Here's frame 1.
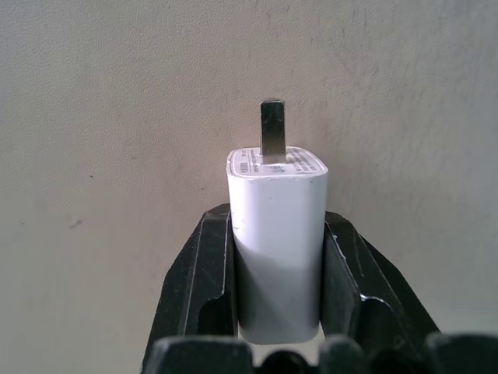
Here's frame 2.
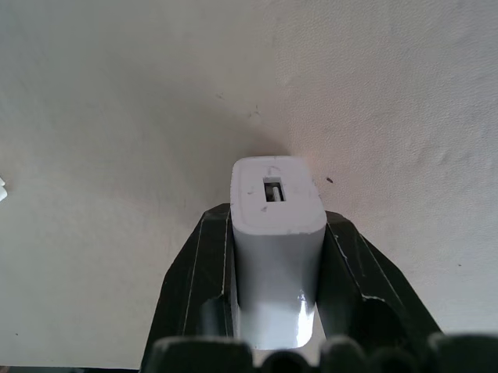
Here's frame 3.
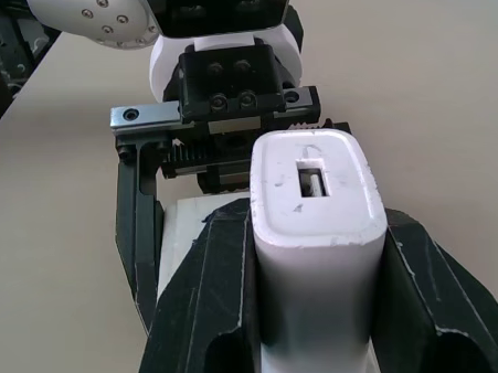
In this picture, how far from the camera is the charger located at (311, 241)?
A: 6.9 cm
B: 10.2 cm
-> A
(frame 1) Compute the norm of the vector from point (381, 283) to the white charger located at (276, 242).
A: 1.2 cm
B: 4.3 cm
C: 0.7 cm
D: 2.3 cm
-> D
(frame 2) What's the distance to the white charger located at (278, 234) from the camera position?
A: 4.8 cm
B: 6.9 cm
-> B
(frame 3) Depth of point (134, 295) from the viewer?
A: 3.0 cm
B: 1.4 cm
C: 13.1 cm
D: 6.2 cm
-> C
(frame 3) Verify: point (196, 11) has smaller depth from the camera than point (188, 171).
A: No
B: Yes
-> B
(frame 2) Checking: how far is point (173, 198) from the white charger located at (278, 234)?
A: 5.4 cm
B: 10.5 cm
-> A
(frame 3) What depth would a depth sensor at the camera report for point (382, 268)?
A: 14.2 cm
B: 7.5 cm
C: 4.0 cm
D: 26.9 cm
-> B
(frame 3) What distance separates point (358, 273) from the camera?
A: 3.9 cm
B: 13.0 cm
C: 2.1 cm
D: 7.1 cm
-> D
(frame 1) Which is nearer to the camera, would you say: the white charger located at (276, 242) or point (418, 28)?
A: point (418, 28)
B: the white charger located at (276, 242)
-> B
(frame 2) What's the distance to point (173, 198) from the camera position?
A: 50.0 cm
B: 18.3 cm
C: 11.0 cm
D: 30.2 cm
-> C
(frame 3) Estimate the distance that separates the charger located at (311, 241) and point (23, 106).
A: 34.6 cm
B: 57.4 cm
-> A
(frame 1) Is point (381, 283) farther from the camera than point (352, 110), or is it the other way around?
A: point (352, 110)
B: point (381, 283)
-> A
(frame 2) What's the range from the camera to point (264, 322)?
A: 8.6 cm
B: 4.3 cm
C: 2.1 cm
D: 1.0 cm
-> A
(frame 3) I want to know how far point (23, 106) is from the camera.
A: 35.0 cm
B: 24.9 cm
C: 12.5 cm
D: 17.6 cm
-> A
